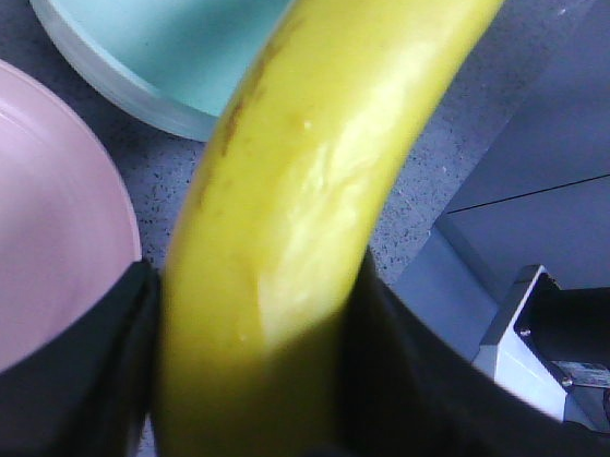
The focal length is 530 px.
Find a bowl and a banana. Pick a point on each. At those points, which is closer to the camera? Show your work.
Bowl: pixel (163, 28), depth ≈ 30.0 cm
Banana: pixel (320, 124), depth ≈ 9.9 cm
Compare the depths: 9.9 < 30.0
Closer: banana
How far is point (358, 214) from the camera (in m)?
0.104
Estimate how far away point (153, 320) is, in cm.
10.5
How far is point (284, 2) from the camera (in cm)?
32.6
